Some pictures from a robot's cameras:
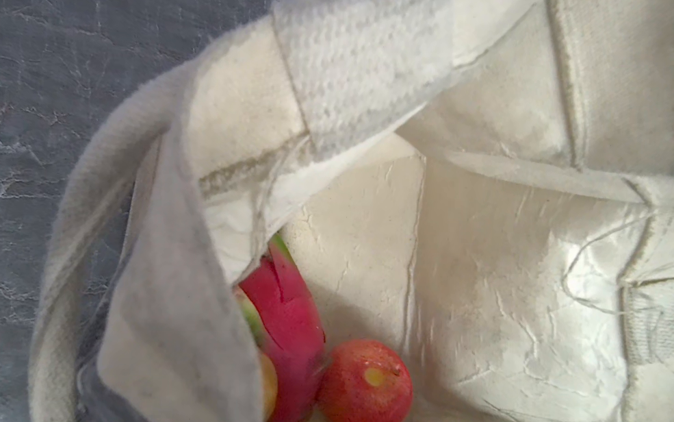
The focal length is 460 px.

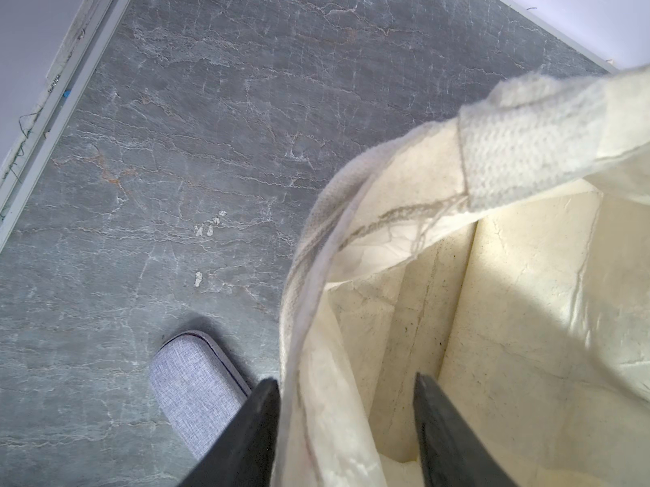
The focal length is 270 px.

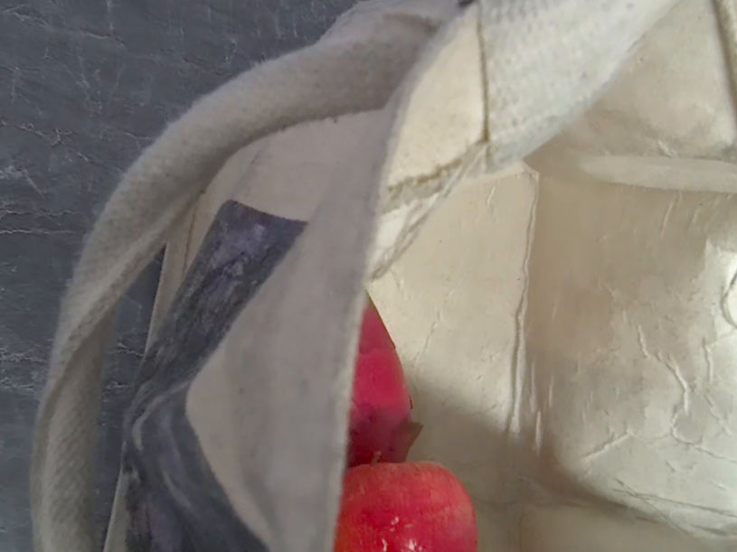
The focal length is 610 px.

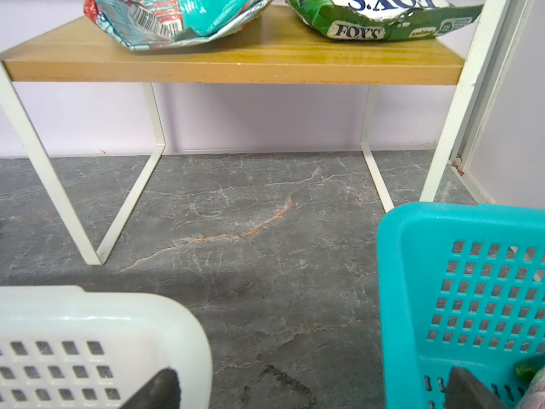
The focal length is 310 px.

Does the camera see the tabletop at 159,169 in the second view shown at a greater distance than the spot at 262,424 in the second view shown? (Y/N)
Y

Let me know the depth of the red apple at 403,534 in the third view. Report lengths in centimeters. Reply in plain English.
That's 24.2 cm.

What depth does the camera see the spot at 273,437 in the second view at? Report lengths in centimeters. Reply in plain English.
It's roughly 8.0 cm from the lens.

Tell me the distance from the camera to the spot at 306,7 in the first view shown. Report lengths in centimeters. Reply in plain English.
Depth: 8.8 cm.

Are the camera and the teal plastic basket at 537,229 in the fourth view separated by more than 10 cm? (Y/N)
Y

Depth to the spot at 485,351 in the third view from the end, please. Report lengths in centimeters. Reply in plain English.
Roughly 26.1 cm from the viewpoint.

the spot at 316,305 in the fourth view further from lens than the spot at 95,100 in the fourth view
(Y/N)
N

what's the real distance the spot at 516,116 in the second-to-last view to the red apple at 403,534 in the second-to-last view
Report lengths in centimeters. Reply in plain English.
My estimate is 18.1 cm.

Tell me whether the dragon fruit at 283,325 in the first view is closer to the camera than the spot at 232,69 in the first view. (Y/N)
N

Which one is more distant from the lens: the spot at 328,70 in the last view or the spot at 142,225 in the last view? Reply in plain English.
It's the spot at 142,225 in the last view.

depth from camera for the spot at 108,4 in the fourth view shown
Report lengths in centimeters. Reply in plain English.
The spot at 108,4 in the fourth view shown sits about 19.1 cm away.

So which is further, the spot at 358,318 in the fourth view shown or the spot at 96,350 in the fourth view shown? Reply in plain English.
I think the spot at 358,318 in the fourth view shown.

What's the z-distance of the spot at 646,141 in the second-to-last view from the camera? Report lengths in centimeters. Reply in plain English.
I'd say 27.3 cm.

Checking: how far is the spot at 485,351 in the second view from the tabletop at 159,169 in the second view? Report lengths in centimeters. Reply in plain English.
Best guess: 37.3 cm.

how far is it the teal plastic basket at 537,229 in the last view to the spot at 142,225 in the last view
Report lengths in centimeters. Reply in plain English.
Estimated: 33.4 cm.

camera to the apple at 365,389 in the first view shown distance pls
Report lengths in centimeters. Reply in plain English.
29.8 cm, roughly.

